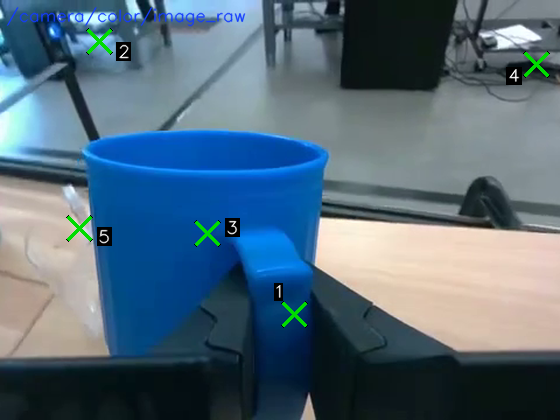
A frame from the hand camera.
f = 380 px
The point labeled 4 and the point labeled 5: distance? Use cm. 310.8 centimetres.
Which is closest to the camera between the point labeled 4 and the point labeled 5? The point labeled 5.
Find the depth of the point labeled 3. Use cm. 10.1 centimetres.
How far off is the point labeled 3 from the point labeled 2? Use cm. 379.9 centimetres.
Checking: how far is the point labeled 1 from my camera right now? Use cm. 8.3 centimetres.
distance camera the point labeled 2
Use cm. 321.3 centimetres.
